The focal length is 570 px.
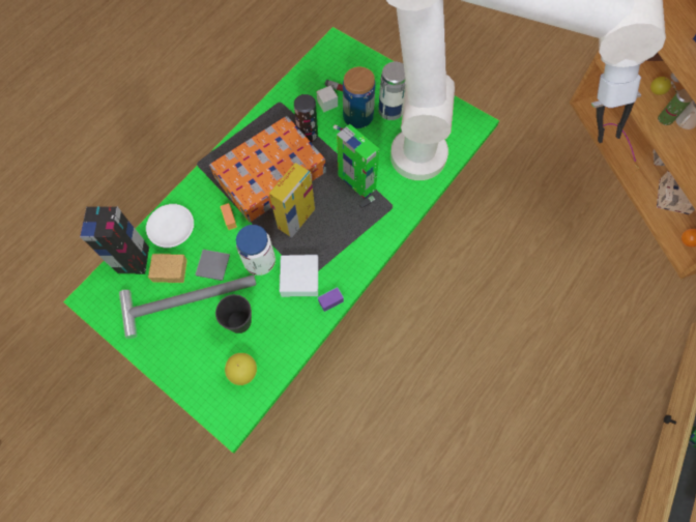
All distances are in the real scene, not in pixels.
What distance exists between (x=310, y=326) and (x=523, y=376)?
3.383 feet

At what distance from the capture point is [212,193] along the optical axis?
1411 millimetres

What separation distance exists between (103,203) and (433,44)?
168.5 centimetres

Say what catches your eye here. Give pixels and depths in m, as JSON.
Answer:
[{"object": "box", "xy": [265, 166], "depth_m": 1.366}, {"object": "bowl", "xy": [170, 225], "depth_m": 1.372}, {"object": "can", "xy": [307, 116], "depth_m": 1.357}]

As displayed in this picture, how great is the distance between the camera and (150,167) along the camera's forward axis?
2.334 meters

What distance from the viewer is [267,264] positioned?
128.8cm

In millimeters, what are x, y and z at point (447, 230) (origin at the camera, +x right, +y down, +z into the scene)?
(380, -117, 2222)

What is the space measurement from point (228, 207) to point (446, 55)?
5.201 ft

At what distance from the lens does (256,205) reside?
1333 millimetres

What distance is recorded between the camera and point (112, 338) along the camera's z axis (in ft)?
4.159

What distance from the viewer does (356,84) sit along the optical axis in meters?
1.350

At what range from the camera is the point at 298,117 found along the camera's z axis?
53.83 inches

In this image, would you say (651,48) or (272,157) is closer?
(651,48)

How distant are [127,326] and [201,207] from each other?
0.340 m

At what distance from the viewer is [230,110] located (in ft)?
8.013

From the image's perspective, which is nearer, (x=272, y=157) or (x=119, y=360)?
(x=272, y=157)

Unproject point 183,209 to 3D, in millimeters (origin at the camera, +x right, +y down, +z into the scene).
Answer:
(-400, -125, 1370)
